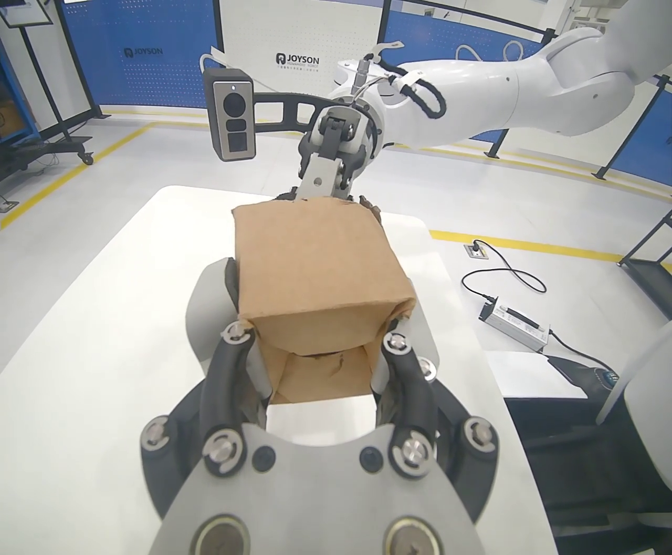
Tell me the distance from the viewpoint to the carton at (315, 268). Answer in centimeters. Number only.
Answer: 11
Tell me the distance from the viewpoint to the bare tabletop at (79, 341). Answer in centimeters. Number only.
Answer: 29
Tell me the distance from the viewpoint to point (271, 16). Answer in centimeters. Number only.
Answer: 204
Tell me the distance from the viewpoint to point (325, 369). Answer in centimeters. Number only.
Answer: 13
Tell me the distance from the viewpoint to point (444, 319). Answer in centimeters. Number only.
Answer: 39
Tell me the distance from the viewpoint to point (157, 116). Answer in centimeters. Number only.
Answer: 269
